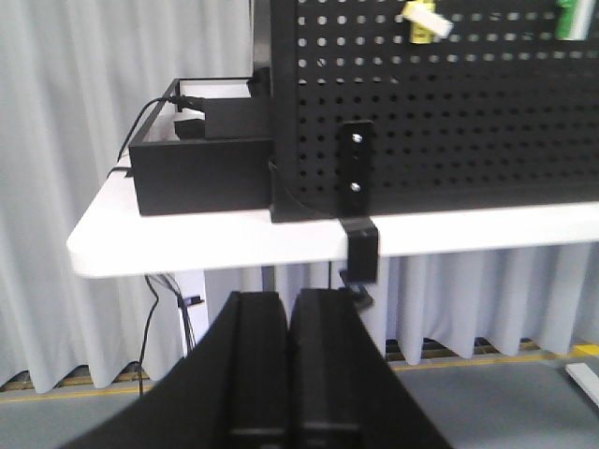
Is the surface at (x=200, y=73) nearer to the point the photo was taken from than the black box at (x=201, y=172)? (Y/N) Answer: N
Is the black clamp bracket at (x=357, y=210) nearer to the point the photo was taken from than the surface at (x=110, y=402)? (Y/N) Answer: Y
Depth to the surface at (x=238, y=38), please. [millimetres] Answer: Approximately 1053 mm
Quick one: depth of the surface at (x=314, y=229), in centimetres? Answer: Approximately 42.3 cm
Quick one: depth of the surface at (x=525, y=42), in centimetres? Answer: Approximately 38.7 cm
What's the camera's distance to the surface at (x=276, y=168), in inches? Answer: Approximately 16.1 in
